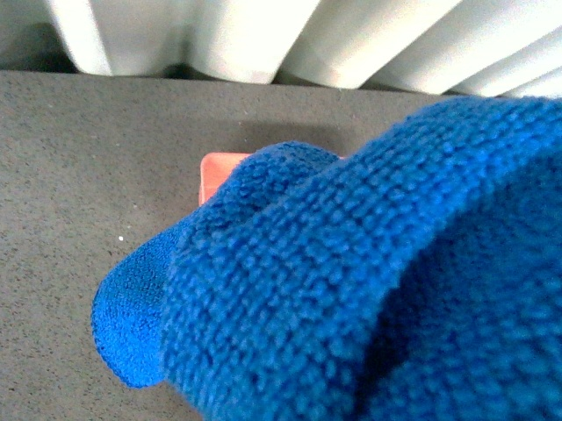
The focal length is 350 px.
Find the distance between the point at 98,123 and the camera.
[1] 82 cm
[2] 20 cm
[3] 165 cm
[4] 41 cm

[4]

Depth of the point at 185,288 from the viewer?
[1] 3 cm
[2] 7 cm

[2]

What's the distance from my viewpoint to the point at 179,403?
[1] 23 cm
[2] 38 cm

[2]

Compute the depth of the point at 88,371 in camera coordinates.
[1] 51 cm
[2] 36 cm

[2]

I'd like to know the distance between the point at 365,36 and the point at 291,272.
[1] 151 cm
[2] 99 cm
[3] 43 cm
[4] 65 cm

[3]

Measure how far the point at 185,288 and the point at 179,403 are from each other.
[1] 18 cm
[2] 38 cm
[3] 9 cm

[2]

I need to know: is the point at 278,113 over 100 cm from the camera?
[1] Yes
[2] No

[2]

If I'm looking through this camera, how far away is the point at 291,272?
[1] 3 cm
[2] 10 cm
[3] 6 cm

[3]

